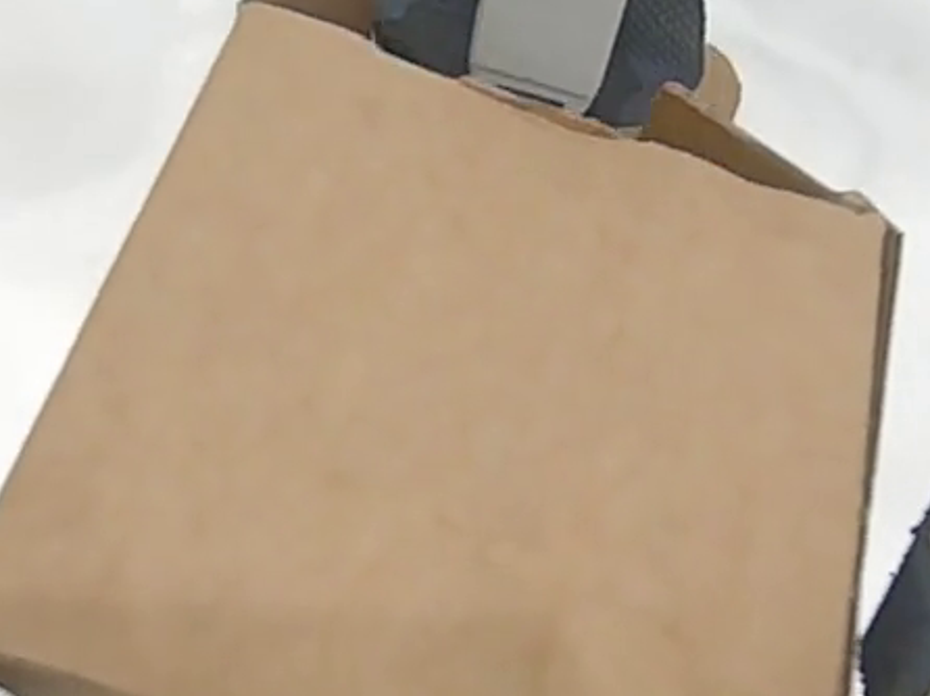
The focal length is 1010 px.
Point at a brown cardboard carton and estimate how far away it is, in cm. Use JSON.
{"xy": [484, 296], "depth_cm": 11.1}
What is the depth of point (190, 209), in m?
0.11
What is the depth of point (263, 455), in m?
0.10
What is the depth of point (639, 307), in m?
0.11
